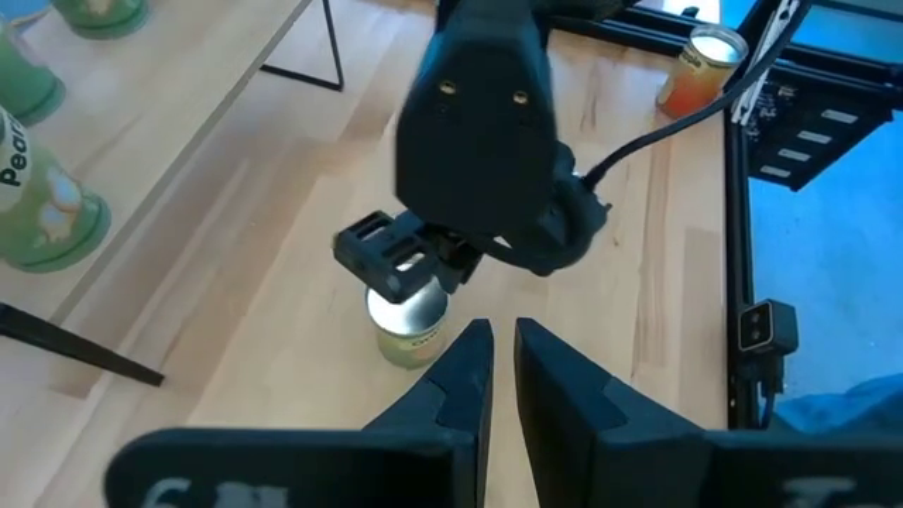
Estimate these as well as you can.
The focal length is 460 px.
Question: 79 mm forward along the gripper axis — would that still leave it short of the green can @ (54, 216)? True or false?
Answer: true

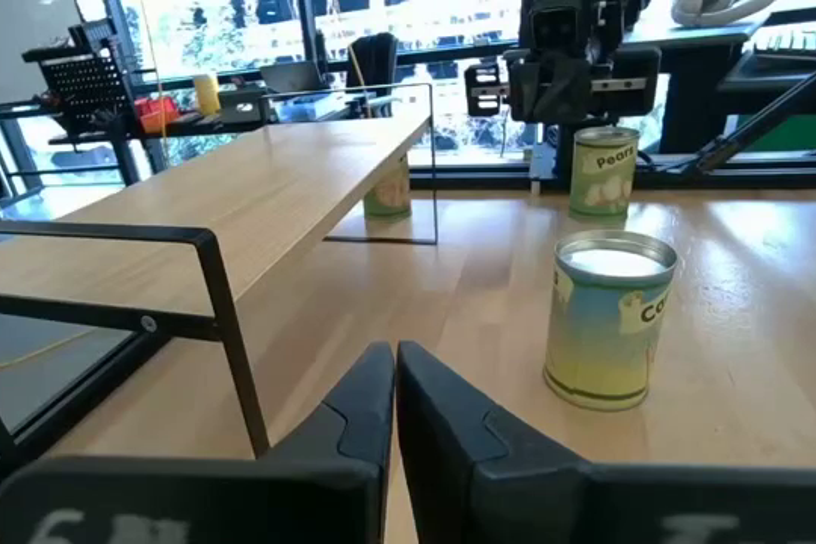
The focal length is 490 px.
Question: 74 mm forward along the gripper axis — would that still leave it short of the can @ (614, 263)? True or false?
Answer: true

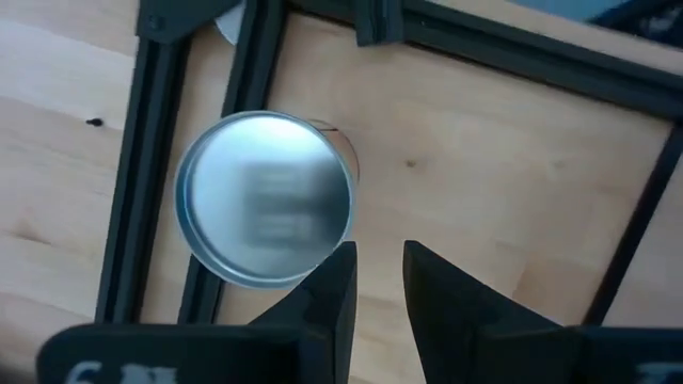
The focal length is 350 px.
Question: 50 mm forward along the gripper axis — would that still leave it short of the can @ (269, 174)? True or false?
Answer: false

